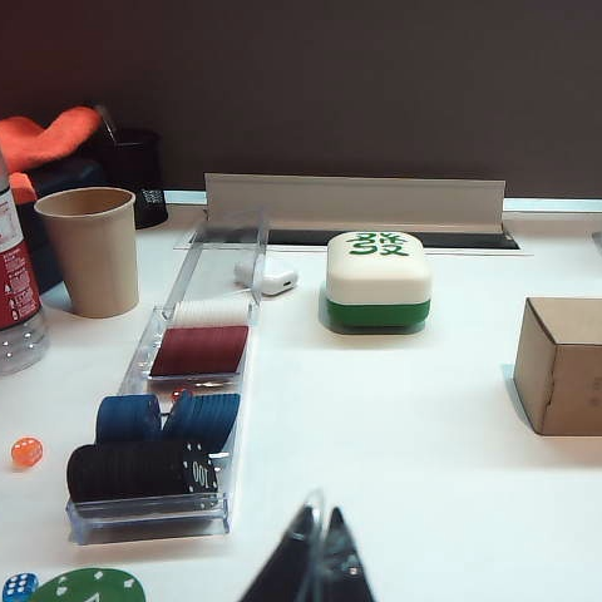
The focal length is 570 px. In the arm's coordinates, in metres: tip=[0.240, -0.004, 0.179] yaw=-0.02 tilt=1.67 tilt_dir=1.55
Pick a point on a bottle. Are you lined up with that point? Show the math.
Bottle: pixel (5, 339)
Spot straight below the gripper: below the picture
Gap right in the picture ≈ -0.250 m
Gap up in the picture ≈ 0.280 m
Picture right, in the arm's axes = (cos(yaw), sin(yaw)) = (cos(-0.02), sin(-0.02)) = (1.000, -0.020)
Picture up, in the arm's axes = (-sin(yaw), cos(yaw)) = (0.020, 1.000)
Move = gap right × picture right + gap up × picture up = -0.250 × (1.000, -0.020) + 0.280 × (0.020, 1.000) = (-0.244, 0.285) m
New position = tip + move = (0.240, -0.004) + (-0.244, 0.285) = (-0.004, 0.281) m
Distance to move = √((-0.244)² + 0.285²) = 0.375 m
Lined up (within 0.02 m)? 0.375 ≥ 0.02, so no
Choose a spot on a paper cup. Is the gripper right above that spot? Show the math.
Paper cup: pixel (89, 222)
Spot straight below the gripper: below the picture
Gap right in the picture ≈ -0.211 m
Gap up in the picture ≈ 0.351 m
Picture right, in the arm's axes = (cos(yaw), sin(yaw)) = (cos(-0.02), sin(-0.02)) = (1.000, -0.020)
Picture up, in the arm's axes = (-sin(yaw), cos(yaw)) = (0.020, 1.000)
Move = gap right × picture right + gap up × picture up = -0.211 × (1.000, -0.020) + 0.351 × (0.020, 1.000) = (-0.204, 0.355) m
New position = tip + move = (0.240, -0.004) + (-0.204, 0.355) = (0.036, 0.351) m
Distance to move = √((-0.204)² + 0.355²) = 0.409 m
Lined up (within 0.02 m)? 0.409 ≥ 0.02, so no
